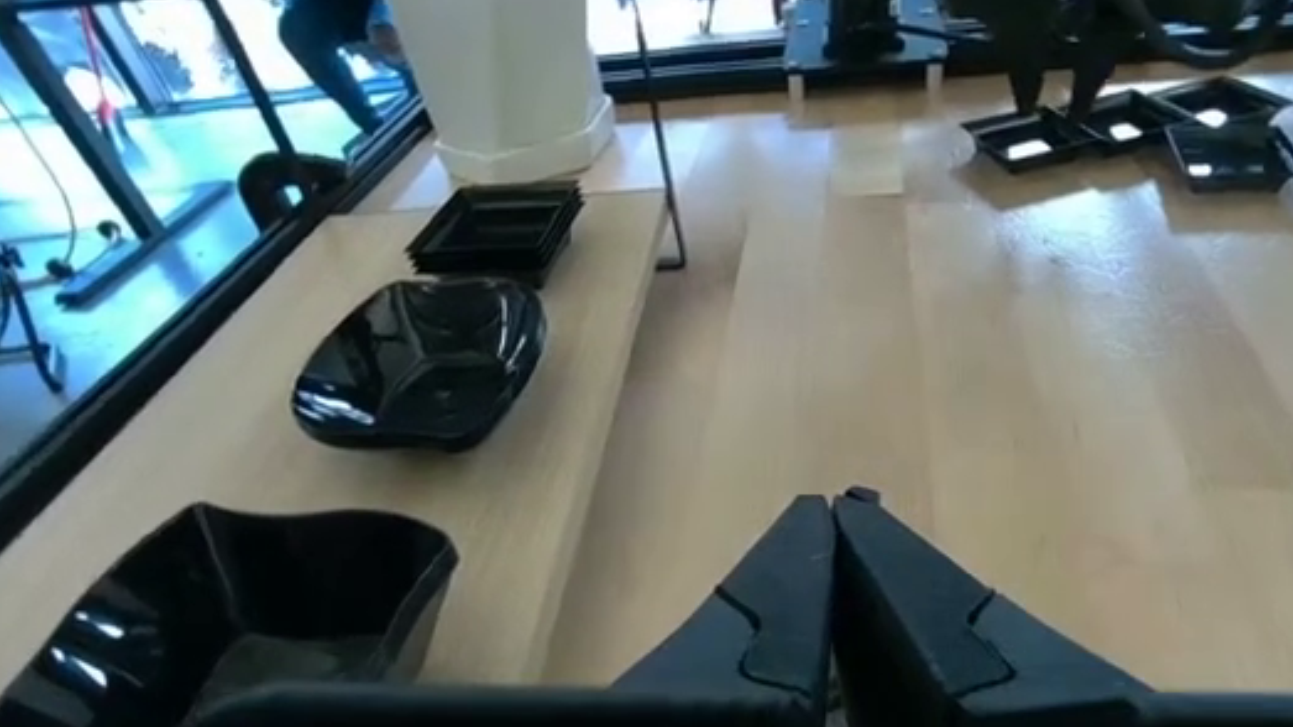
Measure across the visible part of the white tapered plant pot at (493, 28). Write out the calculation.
Physical span ≈ 11.6 cm
Opposite edges: (415, 78), (588, 48)
Span in pixels = sqrt((588 - 415)^2 + (78 - 48)^2) = 176 px
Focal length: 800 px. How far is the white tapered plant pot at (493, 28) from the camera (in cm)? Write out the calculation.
Depth = focal length * physical span / span in pixels = 800 * 11.6 / 176 = 52.7 cm
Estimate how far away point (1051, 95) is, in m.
0.579
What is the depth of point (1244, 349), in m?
0.349
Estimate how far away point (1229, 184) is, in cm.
45.1
